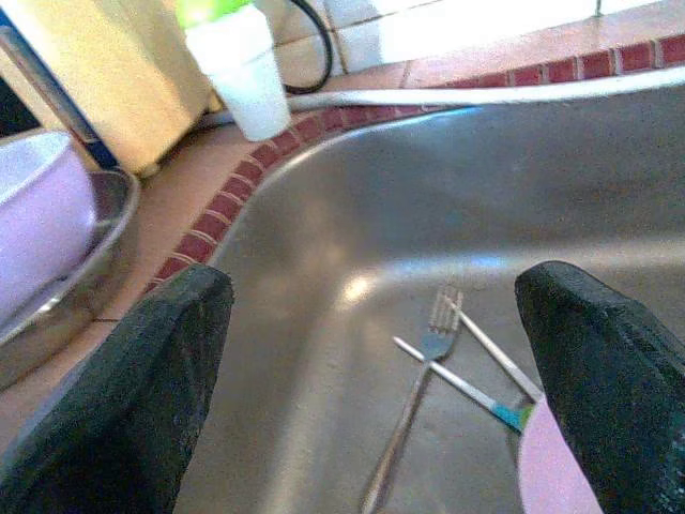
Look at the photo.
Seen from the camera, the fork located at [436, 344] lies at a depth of 32 centimetres.
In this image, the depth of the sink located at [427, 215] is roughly 33 centimetres.
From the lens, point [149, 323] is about 7 centimetres away.
